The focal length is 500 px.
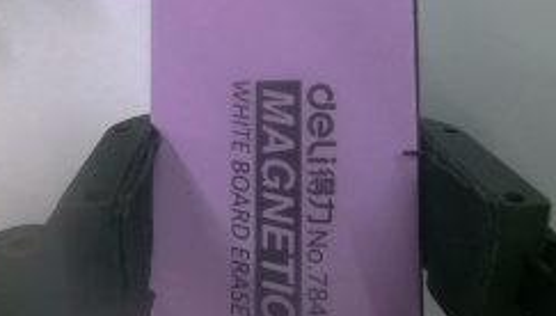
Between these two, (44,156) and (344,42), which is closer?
(344,42)

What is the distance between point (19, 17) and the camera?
24.4 centimetres

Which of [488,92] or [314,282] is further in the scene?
[488,92]

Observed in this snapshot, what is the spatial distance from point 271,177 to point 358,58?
0.03 m

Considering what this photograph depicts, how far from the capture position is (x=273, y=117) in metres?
0.08

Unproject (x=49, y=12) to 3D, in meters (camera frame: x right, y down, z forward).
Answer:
(-0.122, -0.077, 0.249)

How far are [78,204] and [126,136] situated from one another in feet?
0.07

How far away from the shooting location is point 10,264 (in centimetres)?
6.0

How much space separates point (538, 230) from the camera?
6.9cm

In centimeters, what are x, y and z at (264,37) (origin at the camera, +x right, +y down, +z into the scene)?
(-0.2, -2.1, 8.5)

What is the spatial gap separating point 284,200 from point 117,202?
0.088 ft

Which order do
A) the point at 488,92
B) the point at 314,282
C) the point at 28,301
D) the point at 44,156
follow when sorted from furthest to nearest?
the point at 44,156 > the point at 488,92 > the point at 314,282 > the point at 28,301

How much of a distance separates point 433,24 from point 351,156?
0.318 feet

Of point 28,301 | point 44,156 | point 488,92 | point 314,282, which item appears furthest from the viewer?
point 44,156

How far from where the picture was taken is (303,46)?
84 millimetres

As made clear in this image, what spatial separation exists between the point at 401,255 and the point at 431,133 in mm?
21

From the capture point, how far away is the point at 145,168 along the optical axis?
0.08m

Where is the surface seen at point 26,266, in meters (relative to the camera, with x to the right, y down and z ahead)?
(-0.031, 0.013, 0.060)

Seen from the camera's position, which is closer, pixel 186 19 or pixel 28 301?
pixel 28 301

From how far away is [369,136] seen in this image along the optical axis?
0.08 m

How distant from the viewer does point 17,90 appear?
0.22 meters

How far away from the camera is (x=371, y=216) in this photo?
0.265 feet

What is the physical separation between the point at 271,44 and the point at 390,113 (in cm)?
2.3
